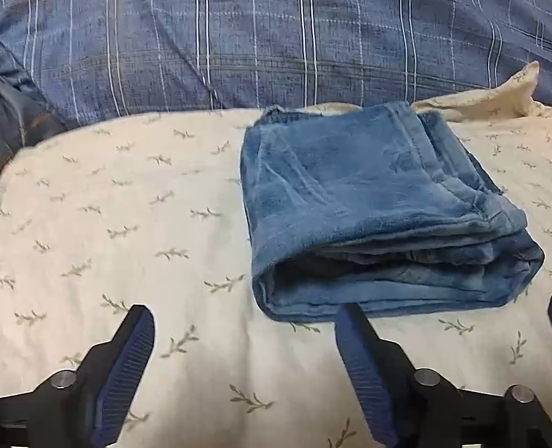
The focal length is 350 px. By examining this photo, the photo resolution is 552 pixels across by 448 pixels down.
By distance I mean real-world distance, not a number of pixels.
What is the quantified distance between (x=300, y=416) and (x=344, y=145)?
0.198m

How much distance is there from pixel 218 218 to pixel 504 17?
24.66 inches

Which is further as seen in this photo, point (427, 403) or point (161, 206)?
point (161, 206)

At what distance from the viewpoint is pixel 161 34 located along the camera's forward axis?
45.4 cm

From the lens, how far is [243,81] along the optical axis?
48.8 centimetres

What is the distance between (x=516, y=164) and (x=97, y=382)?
511 millimetres

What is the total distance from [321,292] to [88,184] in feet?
0.864

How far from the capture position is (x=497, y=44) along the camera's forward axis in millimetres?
450

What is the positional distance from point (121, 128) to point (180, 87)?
0.130 metres

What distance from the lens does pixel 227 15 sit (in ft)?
1.492

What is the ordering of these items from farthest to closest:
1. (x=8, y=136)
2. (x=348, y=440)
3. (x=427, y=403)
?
(x=8, y=136) → (x=348, y=440) → (x=427, y=403)

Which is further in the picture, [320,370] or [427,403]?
[320,370]

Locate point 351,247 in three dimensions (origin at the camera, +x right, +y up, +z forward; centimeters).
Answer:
(4.2, -1.4, 19.4)

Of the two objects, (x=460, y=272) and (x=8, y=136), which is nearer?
(x=460, y=272)

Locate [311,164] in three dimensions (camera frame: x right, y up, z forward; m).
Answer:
(0.027, 0.044, 0.258)

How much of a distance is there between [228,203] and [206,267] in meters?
0.079

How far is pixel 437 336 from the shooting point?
205mm

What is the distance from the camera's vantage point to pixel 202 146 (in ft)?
1.265

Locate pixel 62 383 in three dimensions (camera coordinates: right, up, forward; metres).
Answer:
(-0.050, -0.039, 0.065)

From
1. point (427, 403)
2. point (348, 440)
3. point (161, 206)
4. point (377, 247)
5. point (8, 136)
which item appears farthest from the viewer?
point (8, 136)

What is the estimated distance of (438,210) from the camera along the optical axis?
200 mm

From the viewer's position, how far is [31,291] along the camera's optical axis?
213 mm

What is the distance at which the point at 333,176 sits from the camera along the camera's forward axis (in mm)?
249
